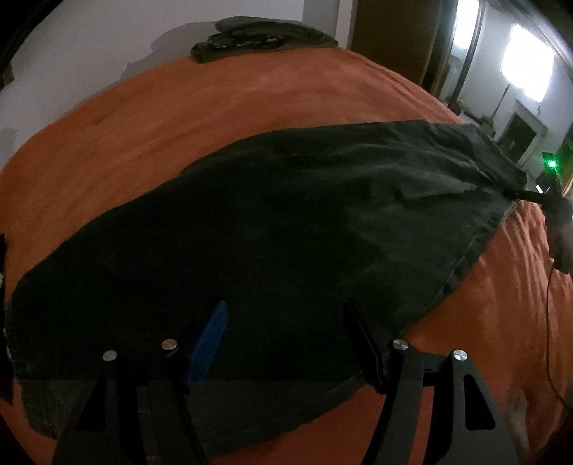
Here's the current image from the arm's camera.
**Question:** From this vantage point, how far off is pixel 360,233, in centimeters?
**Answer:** Close to 21 cm.

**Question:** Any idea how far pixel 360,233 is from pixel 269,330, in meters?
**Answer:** It comes to 0.12 m.

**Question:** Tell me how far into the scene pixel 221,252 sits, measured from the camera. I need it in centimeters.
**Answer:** 19 cm, roughly.

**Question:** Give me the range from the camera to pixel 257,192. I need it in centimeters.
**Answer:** Roughly 22 cm from the viewpoint.

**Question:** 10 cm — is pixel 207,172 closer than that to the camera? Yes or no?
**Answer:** no

